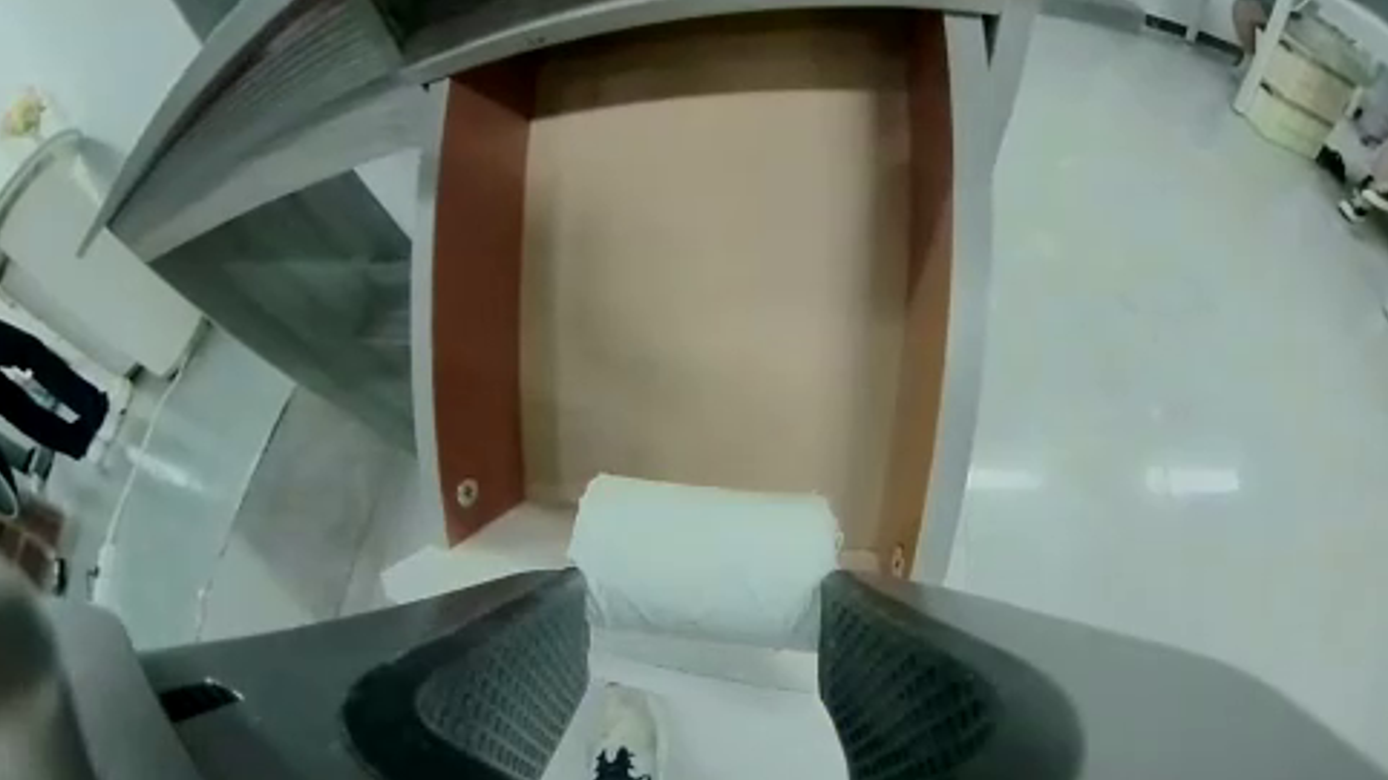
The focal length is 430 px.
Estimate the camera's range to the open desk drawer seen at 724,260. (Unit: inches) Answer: It's roughly 6.7 inches from the lens.
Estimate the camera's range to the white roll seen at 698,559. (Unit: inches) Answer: It's roughly 3.1 inches from the lens.
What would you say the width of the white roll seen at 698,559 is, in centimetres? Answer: Looks like 3.0 centimetres.
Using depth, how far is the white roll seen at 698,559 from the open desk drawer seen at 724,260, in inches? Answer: My estimate is 4.7 inches.
